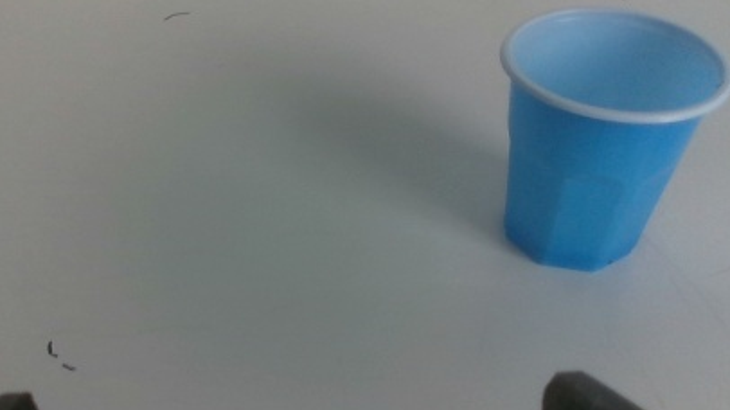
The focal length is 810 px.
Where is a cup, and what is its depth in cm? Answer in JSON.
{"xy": [619, 78], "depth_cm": 30.1}
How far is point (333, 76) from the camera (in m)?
0.425
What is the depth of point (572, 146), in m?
0.271
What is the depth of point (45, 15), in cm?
49.3
